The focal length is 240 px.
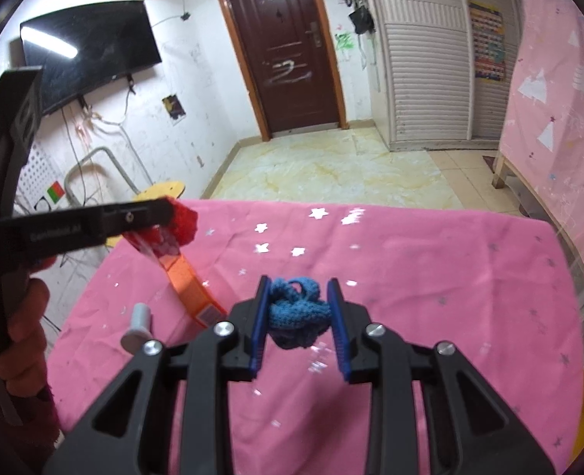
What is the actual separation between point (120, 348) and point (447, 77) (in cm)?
206.2

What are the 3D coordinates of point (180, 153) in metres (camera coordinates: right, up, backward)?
(-0.796, 0.586, -1.478)

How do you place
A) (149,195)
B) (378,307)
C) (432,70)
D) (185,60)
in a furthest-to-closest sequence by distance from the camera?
1. (185,60)
2. (432,70)
3. (149,195)
4. (378,307)

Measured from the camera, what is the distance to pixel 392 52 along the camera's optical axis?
1.13 metres

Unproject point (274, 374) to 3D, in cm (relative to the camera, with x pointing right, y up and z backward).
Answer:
(-1.2, -9.3, -14.2)

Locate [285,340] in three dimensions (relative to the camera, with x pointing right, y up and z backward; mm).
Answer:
(-3, -50, -108)

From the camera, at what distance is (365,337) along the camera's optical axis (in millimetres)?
75

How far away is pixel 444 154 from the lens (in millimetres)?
1535

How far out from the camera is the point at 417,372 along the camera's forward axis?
0.06 metres

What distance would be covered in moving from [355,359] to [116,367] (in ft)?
0.75

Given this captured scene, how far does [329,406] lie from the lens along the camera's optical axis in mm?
118

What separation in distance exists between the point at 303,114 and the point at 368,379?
247.8 cm

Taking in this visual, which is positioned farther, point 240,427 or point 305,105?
point 305,105

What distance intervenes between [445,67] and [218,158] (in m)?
2.05

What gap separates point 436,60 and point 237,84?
179.8 cm

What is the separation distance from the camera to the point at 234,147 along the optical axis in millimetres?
2324

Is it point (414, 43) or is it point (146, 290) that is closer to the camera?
point (146, 290)

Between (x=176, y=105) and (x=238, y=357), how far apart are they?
185.8cm

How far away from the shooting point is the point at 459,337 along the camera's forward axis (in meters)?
0.12

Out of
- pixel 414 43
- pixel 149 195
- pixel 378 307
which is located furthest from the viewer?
pixel 414 43

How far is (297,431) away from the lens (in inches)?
4.35

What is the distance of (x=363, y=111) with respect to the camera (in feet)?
6.73

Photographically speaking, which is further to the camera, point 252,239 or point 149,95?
point 149,95
